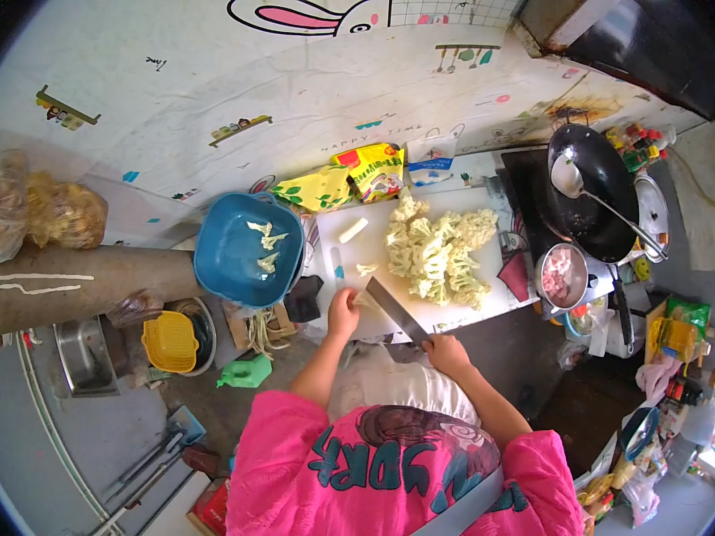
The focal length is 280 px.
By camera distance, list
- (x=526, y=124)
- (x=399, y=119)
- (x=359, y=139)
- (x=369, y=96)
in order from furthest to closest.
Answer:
(x=526, y=124) > (x=359, y=139) > (x=399, y=119) > (x=369, y=96)

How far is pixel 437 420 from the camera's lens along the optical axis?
0.946 ft

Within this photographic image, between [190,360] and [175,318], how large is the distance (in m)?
0.167

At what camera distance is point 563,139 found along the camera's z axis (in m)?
0.443

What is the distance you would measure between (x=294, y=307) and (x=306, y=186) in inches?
11.87

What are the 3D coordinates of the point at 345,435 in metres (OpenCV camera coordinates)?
(-0.014, 0.194, 0.279)

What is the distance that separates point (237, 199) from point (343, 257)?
285 mm

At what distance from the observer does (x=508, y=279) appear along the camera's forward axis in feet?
2.053

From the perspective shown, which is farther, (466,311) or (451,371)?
(466,311)

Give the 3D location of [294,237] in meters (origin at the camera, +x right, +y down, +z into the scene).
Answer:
(-0.129, -0.063, 0.561)

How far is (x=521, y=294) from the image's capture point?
0.623m

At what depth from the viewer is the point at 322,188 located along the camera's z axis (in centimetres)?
53.1

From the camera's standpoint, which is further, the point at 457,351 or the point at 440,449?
the point at 457,351

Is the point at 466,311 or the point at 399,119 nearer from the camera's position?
the point at 399,119

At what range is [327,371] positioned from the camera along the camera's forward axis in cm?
44.6

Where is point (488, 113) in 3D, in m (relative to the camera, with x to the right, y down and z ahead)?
(0.259, -0.314, 0.445)

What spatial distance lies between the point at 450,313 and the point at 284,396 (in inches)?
17.19

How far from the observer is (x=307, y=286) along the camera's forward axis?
658 mm

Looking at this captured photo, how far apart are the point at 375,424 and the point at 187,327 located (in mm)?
838

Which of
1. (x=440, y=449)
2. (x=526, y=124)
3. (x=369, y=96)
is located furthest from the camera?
(x=526, y=124)

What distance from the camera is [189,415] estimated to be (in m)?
1.270

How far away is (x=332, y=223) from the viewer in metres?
0.663

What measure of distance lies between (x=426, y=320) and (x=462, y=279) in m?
0.132
